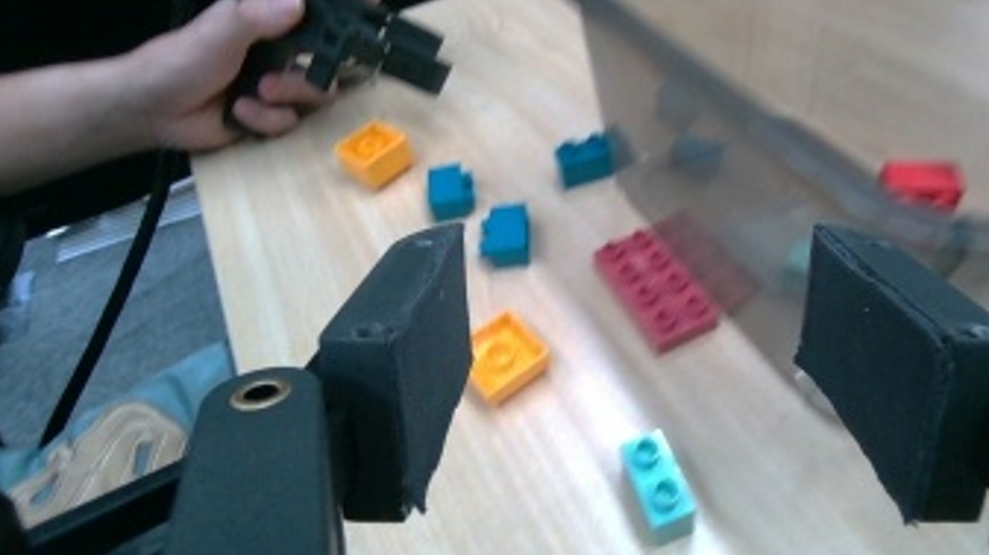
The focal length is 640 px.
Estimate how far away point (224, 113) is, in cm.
41.0
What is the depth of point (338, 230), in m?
0.358
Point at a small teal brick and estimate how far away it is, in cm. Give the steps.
Position in the image: (652, 474)
Edge pixels: (637, 495), (681, 478)
Span in the image = sqrt((681 - 637)**2 + (495 - 478)**2) = 47 px
Real span ~ 1.6 cm
Depth = focal length * real span / span in the image = 640 * 1.6 / 47 = 21.8 cm
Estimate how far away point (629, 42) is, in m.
0.221
